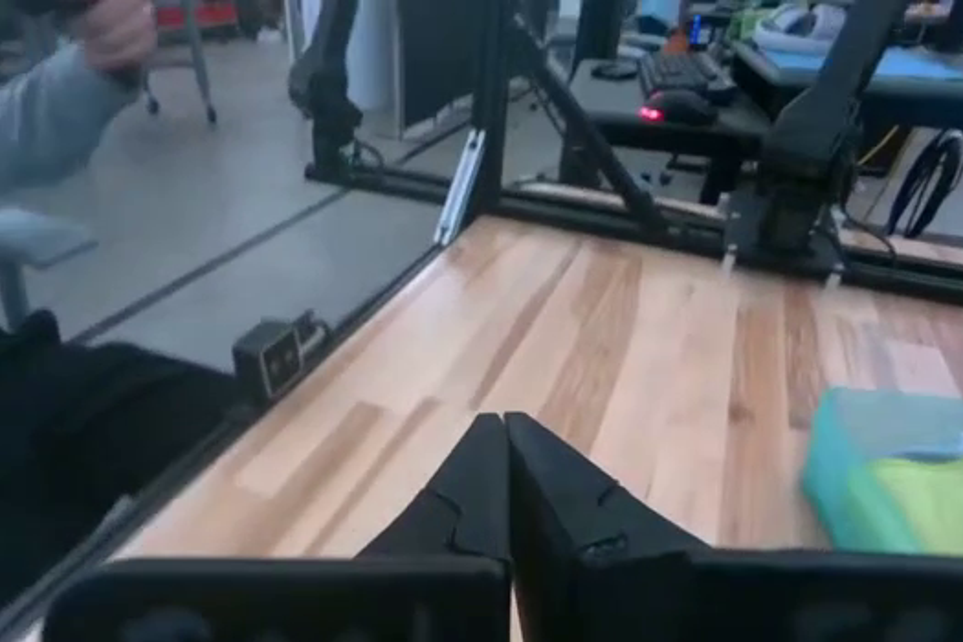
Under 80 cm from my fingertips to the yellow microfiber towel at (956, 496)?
Yes.
